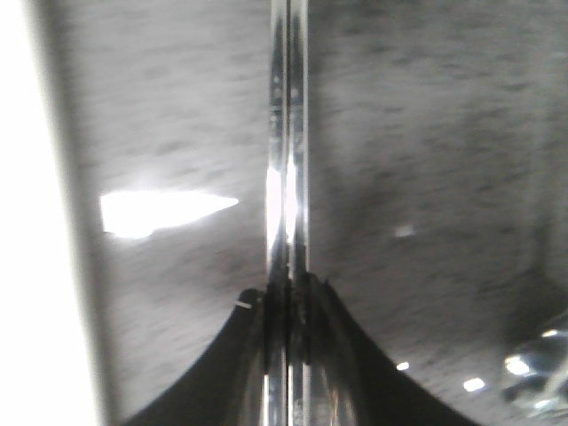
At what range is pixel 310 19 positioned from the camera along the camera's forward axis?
0.415ft

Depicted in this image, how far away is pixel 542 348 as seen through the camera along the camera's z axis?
128 millimetres

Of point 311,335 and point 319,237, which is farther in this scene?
point 319,237

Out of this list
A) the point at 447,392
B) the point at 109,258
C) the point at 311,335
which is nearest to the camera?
the point at 311,335

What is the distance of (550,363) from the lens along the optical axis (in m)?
0.128

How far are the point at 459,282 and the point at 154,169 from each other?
3.96 inches

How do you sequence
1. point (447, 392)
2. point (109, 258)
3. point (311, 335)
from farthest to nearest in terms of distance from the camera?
1. point (447, 392)
2. point (109, 258)
3. point (311, 335)

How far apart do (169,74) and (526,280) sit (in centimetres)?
12.5

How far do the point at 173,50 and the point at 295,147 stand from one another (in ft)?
0.141

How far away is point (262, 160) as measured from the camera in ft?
0.375

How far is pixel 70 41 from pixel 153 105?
2.6 centimetres

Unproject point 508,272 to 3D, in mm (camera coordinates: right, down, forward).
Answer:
(72, 22, 140)

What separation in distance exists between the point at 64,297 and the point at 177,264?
3.6 cm

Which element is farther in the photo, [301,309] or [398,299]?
[398,299]

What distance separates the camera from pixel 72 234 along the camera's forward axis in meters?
0.123

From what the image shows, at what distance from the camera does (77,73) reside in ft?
0.386

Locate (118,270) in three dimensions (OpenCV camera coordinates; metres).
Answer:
(-0.048, 0.020, 0.129)

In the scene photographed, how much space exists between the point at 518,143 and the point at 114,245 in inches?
4.84

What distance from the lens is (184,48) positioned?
0.127 metres

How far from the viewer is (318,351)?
97mm

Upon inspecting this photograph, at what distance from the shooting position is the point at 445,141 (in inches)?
5.22

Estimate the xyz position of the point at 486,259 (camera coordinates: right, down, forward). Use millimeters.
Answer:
(65, 18, 139)

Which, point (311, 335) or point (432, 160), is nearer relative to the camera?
point (311, 335)
